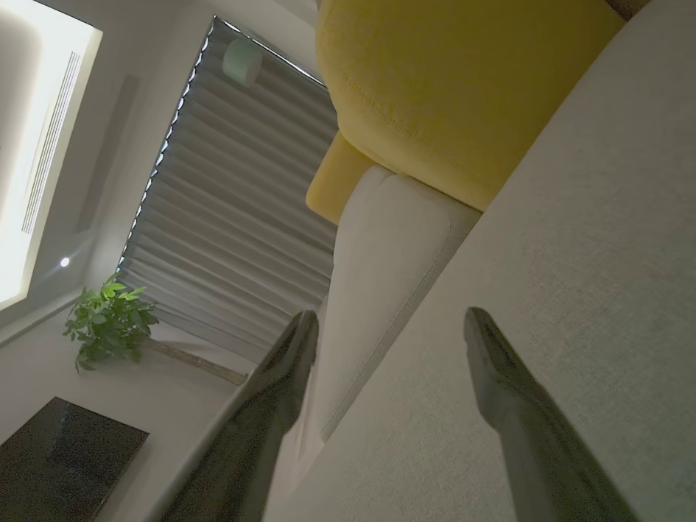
Estimate the camera's range to the spot at x=62, y=251. Give it in cm. A rough figure will do. Digits only.
366
What distance separates the spot at x=208, y=394 from the spot at x=110, y=227, in cm? A rough figure will do. Digits only.
201
Tell me how far into the scene the spot at x=272, y=169 sits, measured from the camera. Give it in cm. A rough figure will do. Digits only.
379
